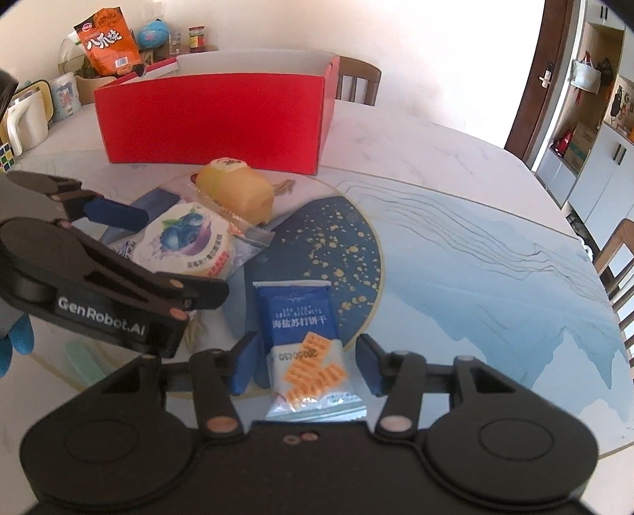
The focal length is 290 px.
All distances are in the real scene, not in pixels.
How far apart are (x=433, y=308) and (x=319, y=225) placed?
4.47 inches

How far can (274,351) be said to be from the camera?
137 millimetres

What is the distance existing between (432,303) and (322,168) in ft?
0.630

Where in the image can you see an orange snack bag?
[107,44]

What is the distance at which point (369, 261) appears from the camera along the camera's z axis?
0.221 m

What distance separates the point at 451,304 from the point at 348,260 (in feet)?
0.278

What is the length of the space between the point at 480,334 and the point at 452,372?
0.427 feet

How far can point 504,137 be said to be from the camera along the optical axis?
0.966m

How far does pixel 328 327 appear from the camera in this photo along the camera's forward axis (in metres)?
0.148

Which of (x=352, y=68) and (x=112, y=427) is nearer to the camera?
(x=112, y=427)

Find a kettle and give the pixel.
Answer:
(24, 119)

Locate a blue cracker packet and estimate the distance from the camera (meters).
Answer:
[301,329], 0.147 meters

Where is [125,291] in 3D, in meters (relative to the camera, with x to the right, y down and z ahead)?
(-0.068, 0.007, 0.092)

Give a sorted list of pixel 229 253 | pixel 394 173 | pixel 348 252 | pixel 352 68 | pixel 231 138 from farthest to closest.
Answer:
pixel 352 68 > pixel 394 173 > pixel 231 138 > pixel 348 252 > pixel 229 253

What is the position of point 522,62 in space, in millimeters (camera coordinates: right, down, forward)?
(829, -814, 697)

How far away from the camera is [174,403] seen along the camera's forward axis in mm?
134

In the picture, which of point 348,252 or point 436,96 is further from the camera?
point 436,96

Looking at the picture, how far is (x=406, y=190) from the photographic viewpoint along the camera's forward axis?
29.7 centimetres

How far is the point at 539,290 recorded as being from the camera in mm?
216

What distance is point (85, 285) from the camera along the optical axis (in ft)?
0.245
